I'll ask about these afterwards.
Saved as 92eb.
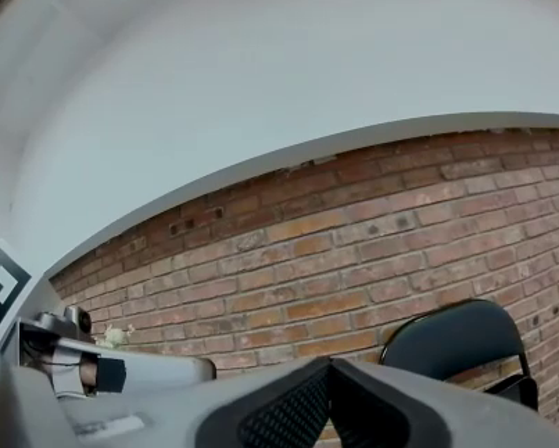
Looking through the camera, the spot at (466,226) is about 44.3 centimeters away.
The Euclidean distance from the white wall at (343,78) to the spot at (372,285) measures 56.1 centimeters.
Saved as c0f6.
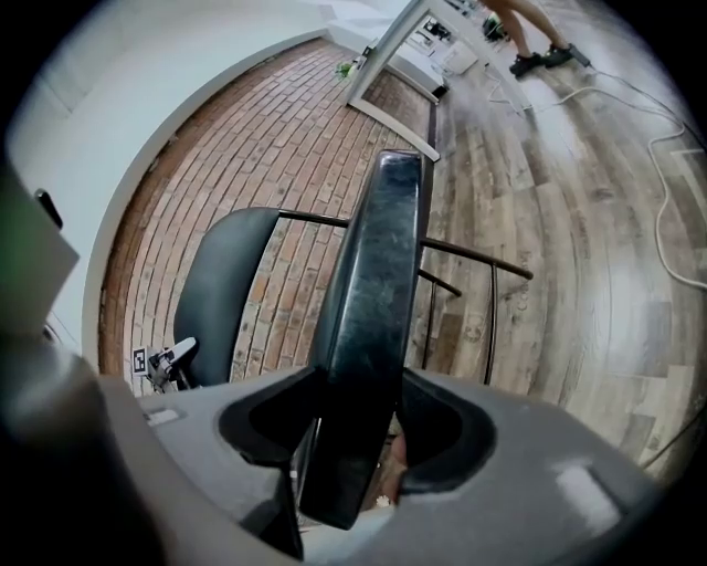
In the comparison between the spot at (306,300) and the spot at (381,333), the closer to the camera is the spot at (381,333).
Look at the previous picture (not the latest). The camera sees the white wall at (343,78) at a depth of 49.8 centimeters.
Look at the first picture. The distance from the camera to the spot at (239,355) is 58.7 centimeters.
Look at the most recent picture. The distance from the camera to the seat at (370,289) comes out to 9.8 centimeters.
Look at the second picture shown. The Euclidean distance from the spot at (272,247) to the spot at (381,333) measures 63.0 centimeters.
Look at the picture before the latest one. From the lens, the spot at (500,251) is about 39.1 centimeters away.
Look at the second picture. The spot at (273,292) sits 59.4 centimeters from the camera.
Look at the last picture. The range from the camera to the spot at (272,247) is 59.3 centimeters.
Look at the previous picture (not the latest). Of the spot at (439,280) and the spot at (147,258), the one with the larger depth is the spot at (147,258).
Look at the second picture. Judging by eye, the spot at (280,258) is 60.5 centimeters from the camera.
